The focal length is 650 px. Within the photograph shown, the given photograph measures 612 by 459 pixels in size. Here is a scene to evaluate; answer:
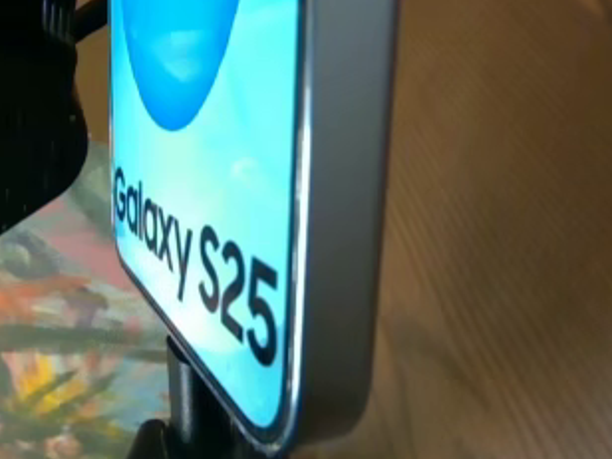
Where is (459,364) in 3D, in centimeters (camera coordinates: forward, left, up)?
(40.6, -8.8, -8.0)

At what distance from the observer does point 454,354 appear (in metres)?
0.411

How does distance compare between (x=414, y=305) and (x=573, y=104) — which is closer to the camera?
(x=573, y=104)

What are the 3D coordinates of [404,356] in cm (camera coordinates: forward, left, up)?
(44.3, -6.2, -8.3)

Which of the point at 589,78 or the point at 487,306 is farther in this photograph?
the point at 487,306

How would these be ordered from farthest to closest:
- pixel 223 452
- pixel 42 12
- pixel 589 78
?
pixel 589 78
pixel 42 12
pixel 223 452

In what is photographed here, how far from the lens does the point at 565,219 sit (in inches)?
14.45

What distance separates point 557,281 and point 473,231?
64mm

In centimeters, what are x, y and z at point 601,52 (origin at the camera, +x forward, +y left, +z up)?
(36.7, -15.0, 9.2)

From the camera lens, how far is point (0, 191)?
19.7cm

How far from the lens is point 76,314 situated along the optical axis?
1125 millimetres

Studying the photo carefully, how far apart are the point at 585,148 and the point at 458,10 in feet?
0.482

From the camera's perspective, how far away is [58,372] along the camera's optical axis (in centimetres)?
122.7

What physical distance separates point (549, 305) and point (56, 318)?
95.6 cm

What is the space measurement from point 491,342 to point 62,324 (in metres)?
0.933

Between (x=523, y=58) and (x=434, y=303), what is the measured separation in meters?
0.156

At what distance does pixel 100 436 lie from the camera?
143.7 cm

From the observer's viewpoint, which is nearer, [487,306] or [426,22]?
[487,306]

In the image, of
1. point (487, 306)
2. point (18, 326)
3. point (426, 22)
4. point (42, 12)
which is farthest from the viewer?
point (18, 326)

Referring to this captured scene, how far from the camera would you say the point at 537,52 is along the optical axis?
1.312 ft

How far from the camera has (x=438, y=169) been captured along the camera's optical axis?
449 mm

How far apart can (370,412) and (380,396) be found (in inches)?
0.58

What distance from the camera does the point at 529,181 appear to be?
390 millimetres
